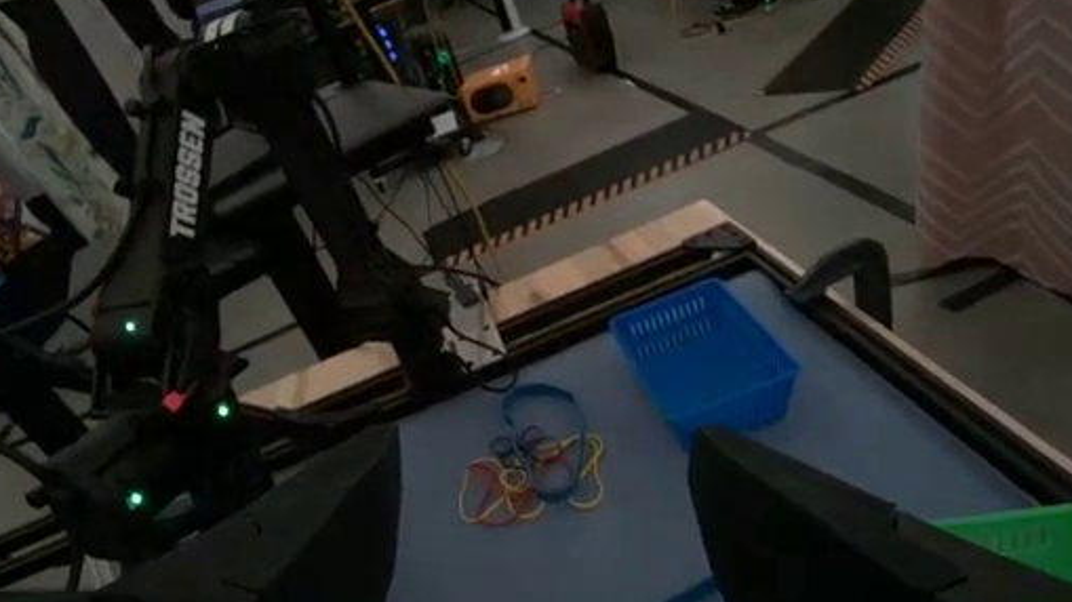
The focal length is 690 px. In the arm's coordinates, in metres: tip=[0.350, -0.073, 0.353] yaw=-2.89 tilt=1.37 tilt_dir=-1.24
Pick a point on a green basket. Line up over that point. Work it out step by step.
Green basket: pixel (1056, 539)
Going straight down, the gripper lands: below the image
Offset right in the image ≈ 0.208 m
Offset up in the image ≈ 0.176 m
Image right, in the arm's axes = (cos(yaw), sin(yaw)) = (cos(-2.89), sin(-2.89)) = (-0.969, -0.249)
Image up, in the arm's axes = (-sin(yaw), cos(yaw)) = (0.249, -0.969)
Move = offset right * image right + offset up * image up = 0.208 * (-0.969, -0.249) + 0.176 * (0.249, -0.969) = (-0.158, -0.222) m
Goal = tip + move = (0.350, -0.073) + (-0.158, -0.222) = (0.192, -0.295) m
Distance to move = sqrt((-0.158)^2 + (-0.222)^2) = 0.272 m
Already lined up (within 0.02 m)? 0.272 >= 0.02, so no
